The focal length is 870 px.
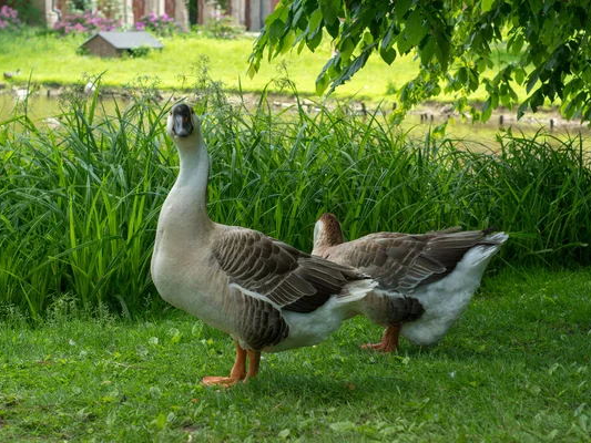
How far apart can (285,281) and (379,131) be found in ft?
14.1

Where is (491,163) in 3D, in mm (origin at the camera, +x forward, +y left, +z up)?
(8814, -1984, 589)

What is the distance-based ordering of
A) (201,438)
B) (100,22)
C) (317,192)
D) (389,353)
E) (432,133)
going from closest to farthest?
(201,438) → (389,353) → (317,192) → (432,133) → (100,22)

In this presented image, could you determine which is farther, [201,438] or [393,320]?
[393,320]

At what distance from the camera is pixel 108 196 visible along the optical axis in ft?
22.5

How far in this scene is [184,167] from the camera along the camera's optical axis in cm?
472

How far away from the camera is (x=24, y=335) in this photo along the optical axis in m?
5.93

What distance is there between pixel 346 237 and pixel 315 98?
64.3 ft

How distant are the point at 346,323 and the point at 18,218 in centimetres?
271

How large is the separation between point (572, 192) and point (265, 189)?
3.28 m

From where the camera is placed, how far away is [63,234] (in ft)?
22.3

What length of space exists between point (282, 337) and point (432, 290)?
1.29 metres

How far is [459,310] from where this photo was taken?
5548mm

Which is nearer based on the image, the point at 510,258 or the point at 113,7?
the point at 510,258

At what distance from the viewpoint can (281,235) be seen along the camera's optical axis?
23.8ft

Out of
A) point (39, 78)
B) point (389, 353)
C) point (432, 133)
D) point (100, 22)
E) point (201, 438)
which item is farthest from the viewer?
point (100, 22)

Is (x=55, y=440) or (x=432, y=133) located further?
(x=432, y=133)

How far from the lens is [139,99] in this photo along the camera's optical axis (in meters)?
8.00

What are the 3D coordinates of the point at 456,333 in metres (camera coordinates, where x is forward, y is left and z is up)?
(6.14, -1.13, -0.79)

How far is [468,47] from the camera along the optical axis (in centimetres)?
848

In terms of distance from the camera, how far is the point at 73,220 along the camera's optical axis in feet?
21.6

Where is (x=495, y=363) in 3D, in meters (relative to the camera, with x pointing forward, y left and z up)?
(5.23, -1.20, -0.86)

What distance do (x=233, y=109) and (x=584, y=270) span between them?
3672 mm
